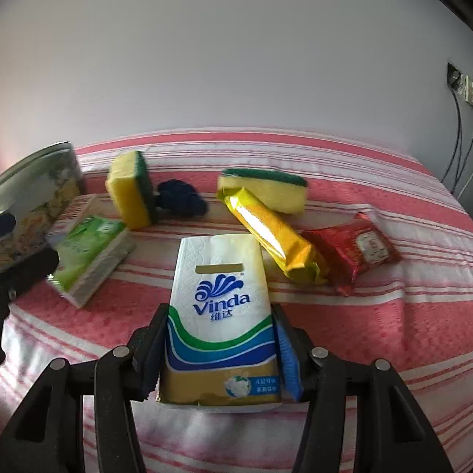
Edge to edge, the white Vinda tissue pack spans 0.049 metres.
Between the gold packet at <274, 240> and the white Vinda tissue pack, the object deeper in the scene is the gold packet.
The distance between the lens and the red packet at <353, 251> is 0.123 metres.
